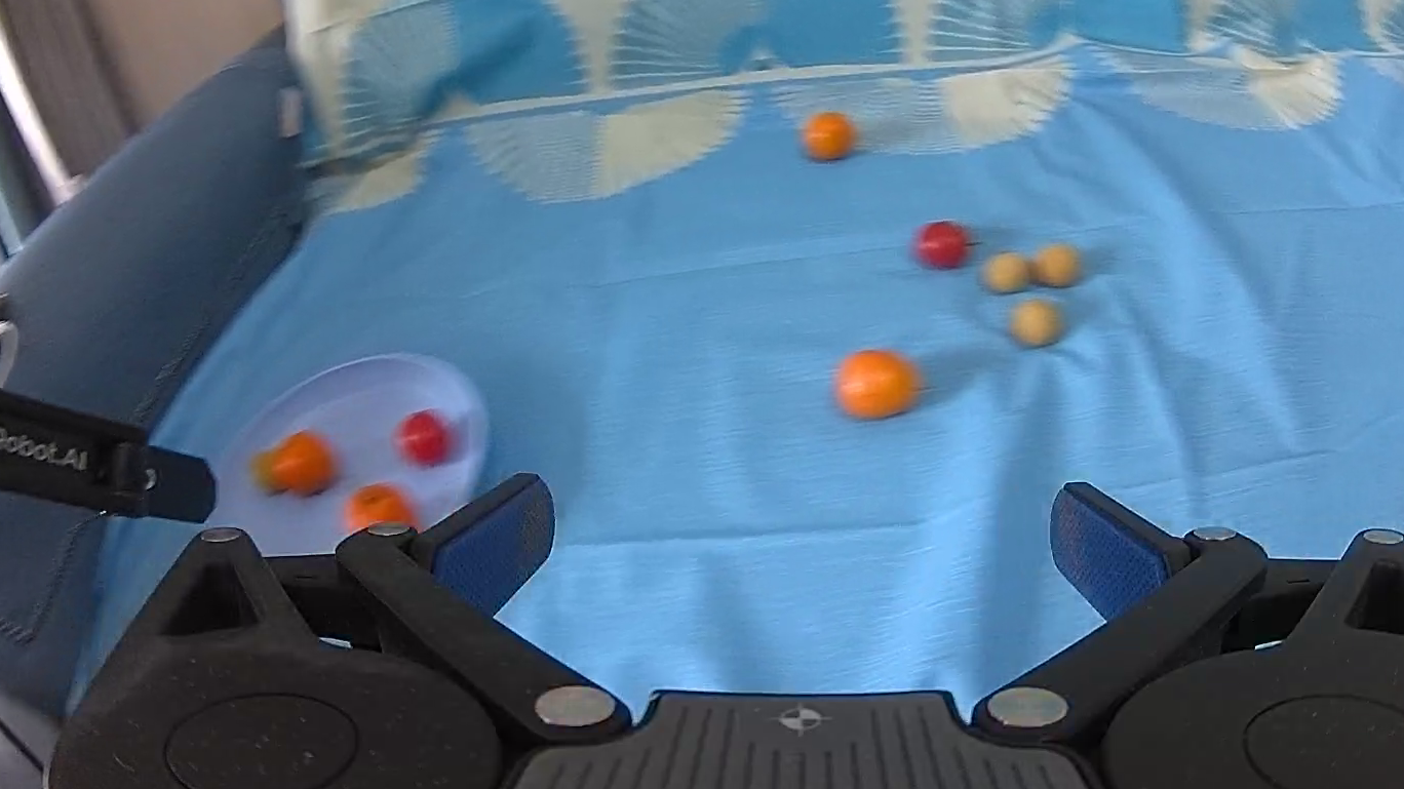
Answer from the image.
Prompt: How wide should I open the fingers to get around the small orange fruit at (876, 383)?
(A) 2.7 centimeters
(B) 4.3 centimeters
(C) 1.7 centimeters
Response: B

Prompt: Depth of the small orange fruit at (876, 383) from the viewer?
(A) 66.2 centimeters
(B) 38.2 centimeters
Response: B

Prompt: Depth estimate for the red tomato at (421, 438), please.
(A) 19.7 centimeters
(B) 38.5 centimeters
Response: B

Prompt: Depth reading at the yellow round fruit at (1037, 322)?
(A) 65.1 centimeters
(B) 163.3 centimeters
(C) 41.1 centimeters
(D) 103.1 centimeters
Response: C

